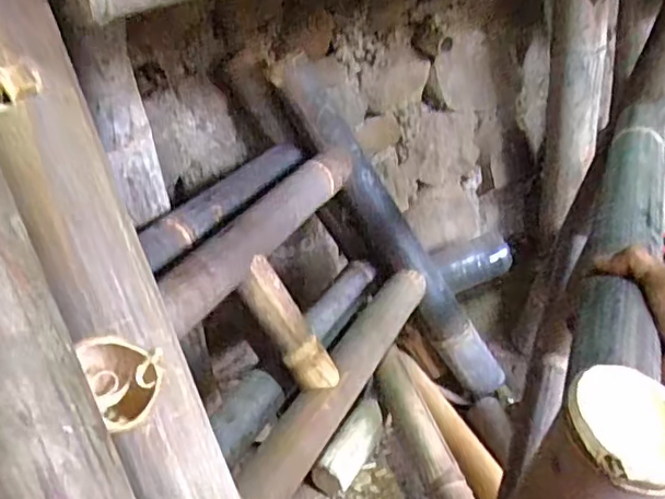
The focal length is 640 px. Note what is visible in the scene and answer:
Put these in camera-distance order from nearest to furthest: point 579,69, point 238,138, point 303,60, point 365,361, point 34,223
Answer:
1. point 34,223
2. point 365,361
3. point 303,60
4. point 238,138
5. point 579,69

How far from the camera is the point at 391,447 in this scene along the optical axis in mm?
975

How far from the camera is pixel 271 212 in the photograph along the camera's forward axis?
780mm

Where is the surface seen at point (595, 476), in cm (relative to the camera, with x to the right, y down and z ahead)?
(14.5, 12.5, 34.9)

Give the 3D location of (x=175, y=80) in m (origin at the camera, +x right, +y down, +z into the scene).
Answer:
(-0.239, -0.258, 0.969)

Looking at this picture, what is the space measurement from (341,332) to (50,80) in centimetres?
58.3

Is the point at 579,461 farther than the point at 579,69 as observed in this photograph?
No

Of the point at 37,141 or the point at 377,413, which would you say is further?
the point at 377,413

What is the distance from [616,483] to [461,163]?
3.191 ft

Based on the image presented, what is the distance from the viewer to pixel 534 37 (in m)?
1.242

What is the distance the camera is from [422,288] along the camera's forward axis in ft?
3.167

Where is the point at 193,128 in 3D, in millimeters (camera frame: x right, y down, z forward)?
(-218, -189, 994)

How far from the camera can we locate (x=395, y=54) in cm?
113.9

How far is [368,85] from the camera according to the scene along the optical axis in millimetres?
1124

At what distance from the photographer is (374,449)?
98.4 cm

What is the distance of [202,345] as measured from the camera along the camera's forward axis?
93.7 cm

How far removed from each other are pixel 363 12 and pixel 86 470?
0.947 m

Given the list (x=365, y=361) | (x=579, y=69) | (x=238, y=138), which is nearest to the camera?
(x=365, y=361)

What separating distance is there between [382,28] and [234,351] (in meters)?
0.629

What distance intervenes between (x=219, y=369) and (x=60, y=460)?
32.52 inches

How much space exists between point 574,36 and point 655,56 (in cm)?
33.0

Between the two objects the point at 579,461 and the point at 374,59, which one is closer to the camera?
the point at 579,461

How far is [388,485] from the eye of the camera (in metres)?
0.923
